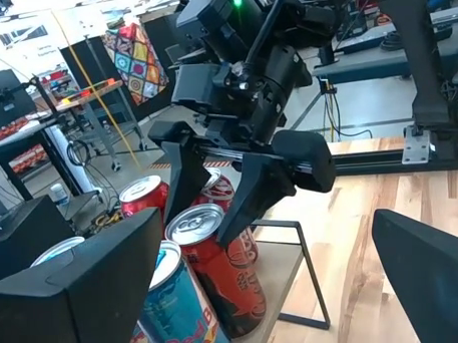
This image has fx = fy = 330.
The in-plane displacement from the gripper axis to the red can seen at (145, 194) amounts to 11.9 centimeters to the left and 10.5 centimeters down.
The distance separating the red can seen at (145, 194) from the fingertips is 29.4 centimeters.
